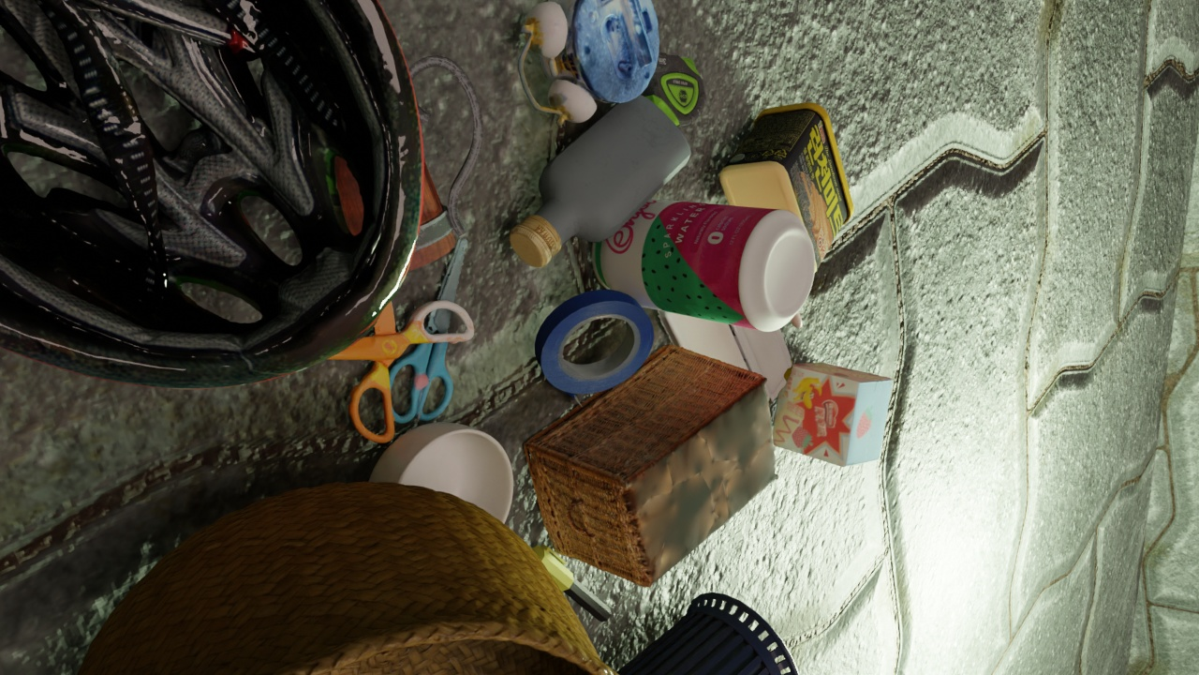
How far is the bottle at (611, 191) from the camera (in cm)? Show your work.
Edges: (515, 253), (671, 118)
Actual span across the view ≈ 15.6 cm
Apparent span = sqrt((671 - 515)^2 + (253 - 118)^2) = 206 px
Focal length ≈ 860 px
Depth = focal length * actual span / apparent span = 860 * 15.6 / 206 = 65.1 cm
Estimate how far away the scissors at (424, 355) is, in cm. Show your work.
Edges: (458, 238), (441, 415)
Actual span across the view ≈ 12.5 cm
Apparent span = sqrt((458 - 441)^2 + (415 - 238)^2) = 178 px
Depth = focal length * actual span / apparent span = 860 * 12.5 / 178 = 60.4 cm
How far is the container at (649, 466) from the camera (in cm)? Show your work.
Edges: (547, 530), (765, 381)
Actual span across the view ≈ 22.1 cm
Apparent span = sqrt((765 - 547)^2 + (530 - 381)^2) = 264 px
Depth = focal length * actual span / apparent span = 860 * 22.1 / 264 = 72.0 cm
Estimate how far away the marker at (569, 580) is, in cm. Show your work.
Edges: (533, 546), (607, 619)
Actual span across the view ≈ 9.0 cm
Apparent span = sqrt((607 - 533)^2 + (619 - 546)^2) = 104 px
Depth = focal length * actual span / apparent span = 860 * 9.0 / 104 = 74.4 cm
